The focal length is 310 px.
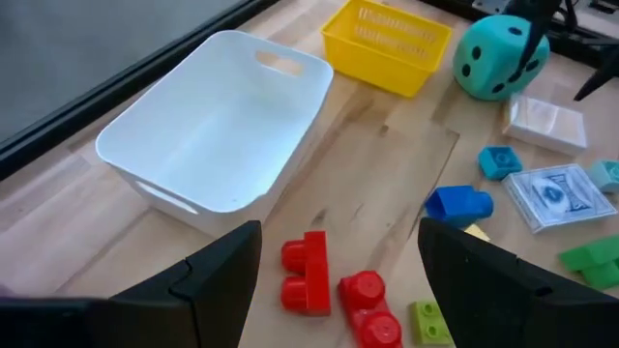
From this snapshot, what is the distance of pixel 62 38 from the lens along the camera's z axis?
190.9 centimetres

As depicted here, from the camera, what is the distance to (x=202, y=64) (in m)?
0.327

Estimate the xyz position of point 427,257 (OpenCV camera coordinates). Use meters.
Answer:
(0.037, 0.026, 0.100)

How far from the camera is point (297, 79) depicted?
0.349 meters

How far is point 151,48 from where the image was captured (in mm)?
1912

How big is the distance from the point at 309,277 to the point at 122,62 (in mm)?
2080

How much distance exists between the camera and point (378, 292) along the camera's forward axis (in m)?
0.238

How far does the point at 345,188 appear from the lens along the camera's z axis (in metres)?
0.333

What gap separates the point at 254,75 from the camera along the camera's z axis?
0.365 m

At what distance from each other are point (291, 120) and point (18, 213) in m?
0.283

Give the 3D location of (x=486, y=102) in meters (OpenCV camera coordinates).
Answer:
(0.241, -0.103, 0.429)

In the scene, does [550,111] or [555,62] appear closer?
[550,111]

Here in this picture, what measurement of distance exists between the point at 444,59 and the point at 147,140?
0.430 meters

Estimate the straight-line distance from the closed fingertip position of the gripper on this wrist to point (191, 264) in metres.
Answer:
0.053

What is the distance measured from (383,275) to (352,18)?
372mm

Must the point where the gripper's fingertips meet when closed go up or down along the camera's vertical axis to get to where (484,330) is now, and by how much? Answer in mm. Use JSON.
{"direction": "down", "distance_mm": 17}

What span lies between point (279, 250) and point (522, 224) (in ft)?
0.834

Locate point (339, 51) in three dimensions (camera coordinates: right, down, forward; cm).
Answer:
(3.6, -16.3, 40.5)

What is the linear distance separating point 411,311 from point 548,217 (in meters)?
0.177

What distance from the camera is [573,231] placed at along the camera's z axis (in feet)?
1.065

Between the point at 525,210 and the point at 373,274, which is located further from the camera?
the point at 525,210

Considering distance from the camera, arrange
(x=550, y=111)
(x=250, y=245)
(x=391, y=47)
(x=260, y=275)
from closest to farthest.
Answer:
1. (x=250, y=245)
2. (x=260, y=275)
3. (x=550, y=111)
4. (x=391, y=47)

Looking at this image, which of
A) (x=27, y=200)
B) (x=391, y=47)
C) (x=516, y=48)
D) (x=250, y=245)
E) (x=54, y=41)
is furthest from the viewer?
(x=54, y=41)

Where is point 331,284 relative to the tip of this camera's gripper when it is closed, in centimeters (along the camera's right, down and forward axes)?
(0.7, 7.5, 16.6)

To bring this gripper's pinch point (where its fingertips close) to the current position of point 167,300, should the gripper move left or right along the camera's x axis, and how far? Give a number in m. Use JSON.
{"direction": "left", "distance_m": 0.037}

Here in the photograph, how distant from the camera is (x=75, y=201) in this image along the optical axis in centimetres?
30.1

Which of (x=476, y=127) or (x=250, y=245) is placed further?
(x=476, y=127)
